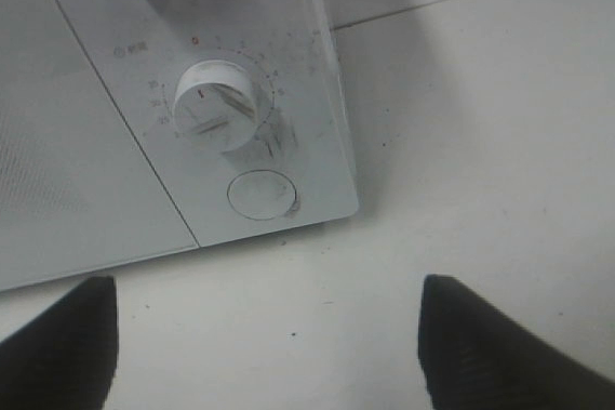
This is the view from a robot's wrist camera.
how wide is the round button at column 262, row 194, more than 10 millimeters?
Yes
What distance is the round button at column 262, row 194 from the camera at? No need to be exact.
Roughly 278 millimeters
